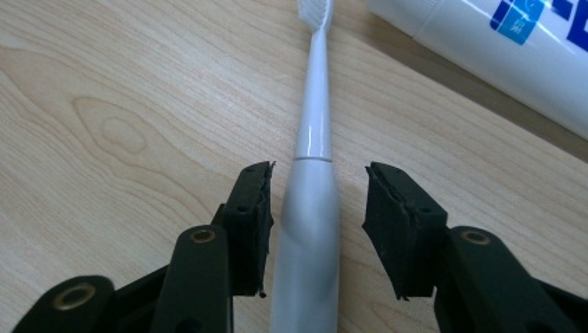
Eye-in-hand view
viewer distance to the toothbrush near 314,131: 10 cm
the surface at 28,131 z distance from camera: 14 cm
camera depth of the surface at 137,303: 6 cm
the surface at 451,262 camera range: 6 cm
